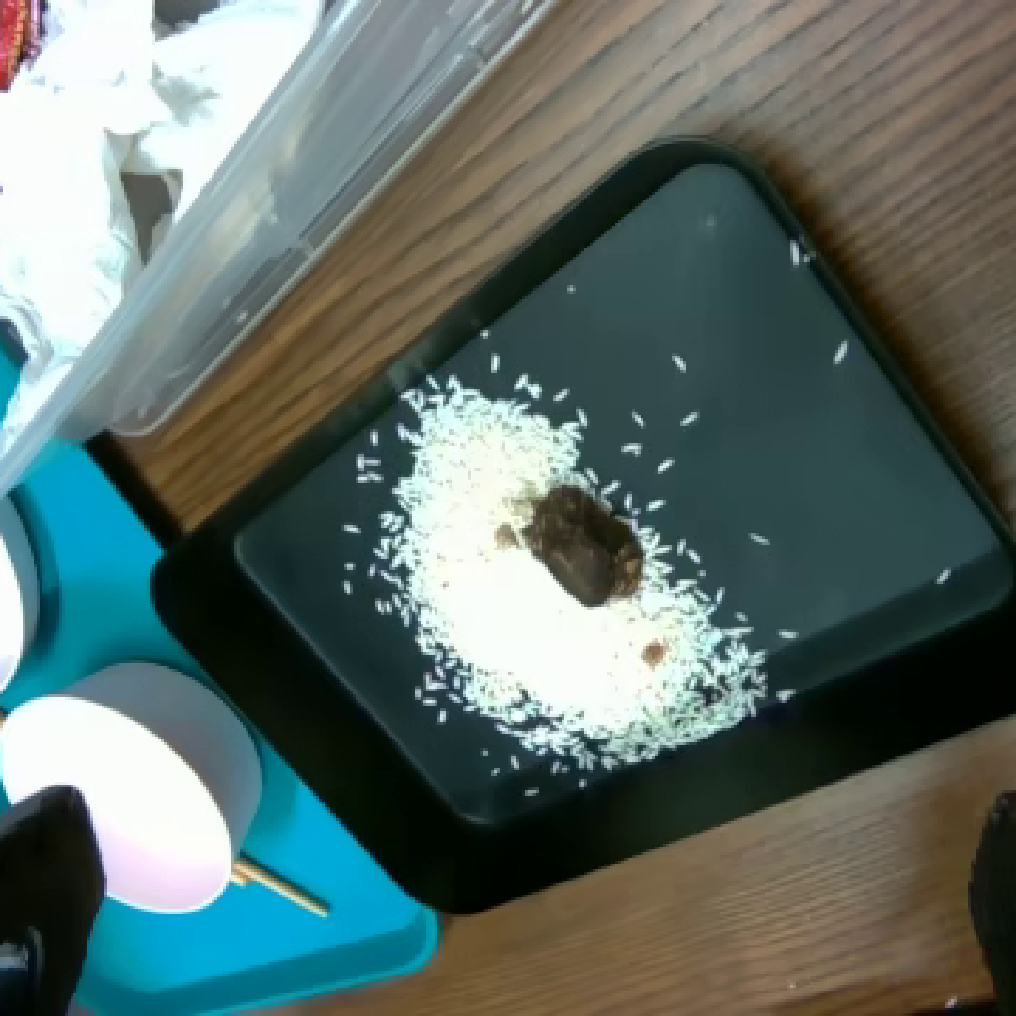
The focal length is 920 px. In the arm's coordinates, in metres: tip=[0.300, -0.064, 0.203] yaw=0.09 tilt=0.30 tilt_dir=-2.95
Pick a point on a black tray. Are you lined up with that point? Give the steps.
Black tray: at (667, 272)
Spot straight below the gripper: (739, 327)
Offset right in the image ≈ -0.022 m
Offset up in the image ≈ 0.014 m
Image right, in the arm's axes = (cos(yaw), sin(yaw)) = (cos(0.09), sin(0.09)) = (0.996, 0.090)
Image up, in the arm's axes = (-sin(yaw), cos(yaw)) = (-0.090, 0.996)
Move = offset right · image right + offset up · image up = -0.022 · (0.996, 0.090) + 0.014 · (-0.090, 0.996) = (-0.023, 0.012) m
New position = tip + move = (0.300, -0.064) + (-0.023, 0.012) = (0.277, -0.052) m
Distance to move = √((-0.023)² + 0.012²) = 0.026 m
Lined up (within 0.02 m)? 0.026 ≥ 0.02, so no
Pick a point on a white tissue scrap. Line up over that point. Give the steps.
White tissue scrap: at (230, 57)
Spot straight below the gripper: (739, 327)
Offset right in the image ≈ -0.148 m
Offset up in the image ≈ 0.073 m
Image right, in the arm's axes = (cos(yaw), sin(yaw)) = (cos(0.09), sin(0.09)) = (0.996, 0.090)
Image up, in the arm's axes = (-sin(yaw), cos(yaw)) = (-0.090, 0.996)
Move = offset right · image right + offset up · image up = -0.148 · (0.996, 0.090) + 0.073 · (-0.090, 0.996) = (-0.154, 0.059) m
New position = tip + move = (0.300, -0.064) + (-0.154, 0.059) = (0.146, -0.005) m
Distance to move = √((-0.154)² + 0.059²) = 0.165 m
Lined up to begin with (within 0.02 m)? 0.165 ≥ 0.02, so no
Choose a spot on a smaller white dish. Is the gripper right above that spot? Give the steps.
Smaller white dish: at (134, 738)
Spot straight below the gripper: (739, 327)
Offset right in the image ≈ -0.220 m
Offset up in the image ≈ -0.177 m
Image right, in the arm's axes = (cos(yaw), sin(yaw)) = (cos(0.09), sin(0.09)) = (0.996, 0.090)
Image up, in the arm's axes = (-sin(yaw), cos(yaw)) = (-0.090, 0.996)
Move = offset right · image right + offset up · image up = -0.220 · (0.996, 0.090) + (-0.177) · (-0.090, 0.996) = (-0.203, -0.196) m
New position = tip + move = (0.300, -0.064) + (-0.203, -0.196) = (0.097, -0.260) m
Distance to move = √((-0.203)² + (-0.196)²) = 0.282 m
Lined up (within 0.02 m)? 0.282 ≥ 0.02, so no
